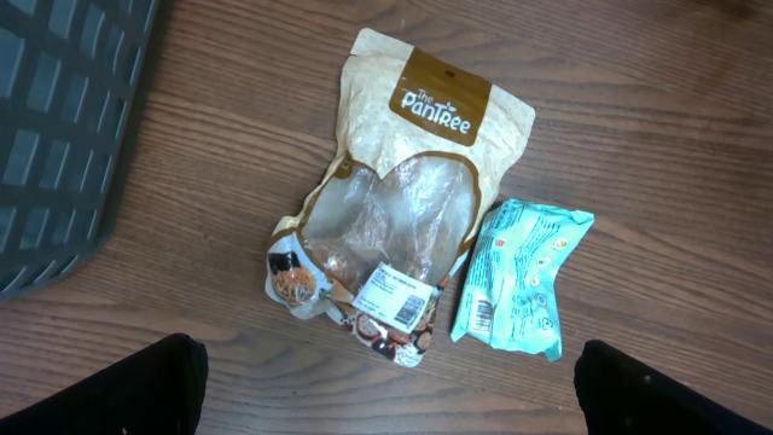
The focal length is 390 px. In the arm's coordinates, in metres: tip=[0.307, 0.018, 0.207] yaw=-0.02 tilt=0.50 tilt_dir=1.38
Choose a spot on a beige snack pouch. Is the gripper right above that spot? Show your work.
Beige snack pouch: at (411, 195)
Spot straight below the gripper: (361, 275)
Offset right in the picture: about 0.034 m
Offset up in the picture: about 0.058 m
Picture right, in the arm's axes = (cos(yaw), sin(yaw)) = (cos(-0.02), sin(-0.02)) = (1.000, -0.020)
Picture up, in the arm's axes = (-sin(yaw), cos(yaw)) = (0.020, 1.000)
Move = offset right * picture right + offset up * picture up = 0.034 * (1.000, -0.020) + 0.058 * (0.020, 1.000) = (0.035, 0.057) m
Goal = tip + move = (0.307, 0.018) + (0.035, 0.057) = (0.342, 0.075) m
Distance to move = sqrt(0.035^2 + 0.057^2) = 0.067 m
Lined up (within 0.02 m)? 0.067 >= 0.02, so no
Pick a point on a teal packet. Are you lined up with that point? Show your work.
Teal packet: at (522, 272)
Spot straight below the gripper: (361, 275)
Offset right in the picture: about 0.118 m
Offset up in the picture: about 0.002 m
Picture right, in the arm's axes = (cos(yaw), sin(yaw)) = (cos(-0.02), sin(-0.02)) = (1.000, -0.020)
Picture up, in the arm's axes = (-sin(yaw), cos(yaw)) = (0.020, 1.000)
Move = offset right * picture right + offset up * picture up = 0.118 * (1.000, -0.020) + 0.002 * (0.020, 1.000) = (0.118, 0.000) m
Goal = tip + move = (0.307, 0.018) + (0.118, 0.000) = (0.425, 0.018) m
Distance to move = sqrt(0.118^2 + 0.000^2) = 0.118 m
Lined up (within 0.02 m)? 0.118 >= 0.02, so no
